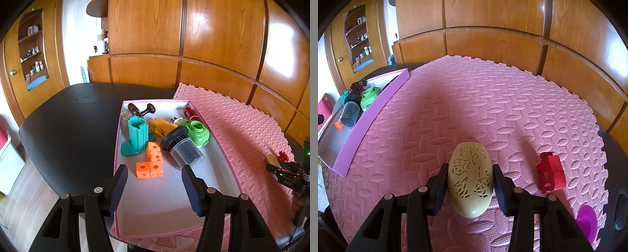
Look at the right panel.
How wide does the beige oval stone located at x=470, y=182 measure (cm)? 4.0 centimeters
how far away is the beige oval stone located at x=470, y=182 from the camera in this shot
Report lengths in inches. 3.6 inches
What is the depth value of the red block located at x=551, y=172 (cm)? 9.1 centimeters
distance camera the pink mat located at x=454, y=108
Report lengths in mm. 191 millimeters
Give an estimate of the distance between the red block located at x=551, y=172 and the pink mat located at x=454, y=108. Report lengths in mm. 165 millimeters
